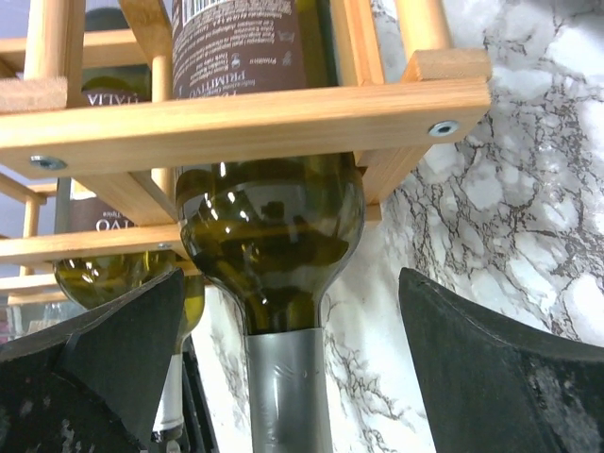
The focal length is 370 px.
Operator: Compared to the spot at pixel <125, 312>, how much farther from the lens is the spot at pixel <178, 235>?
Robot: Approximately 0.087 metres.
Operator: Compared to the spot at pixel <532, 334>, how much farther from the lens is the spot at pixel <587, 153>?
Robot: Approximately 0.124 metres.
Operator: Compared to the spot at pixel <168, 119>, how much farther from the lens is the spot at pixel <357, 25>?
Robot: Approximately 0.030 metres.
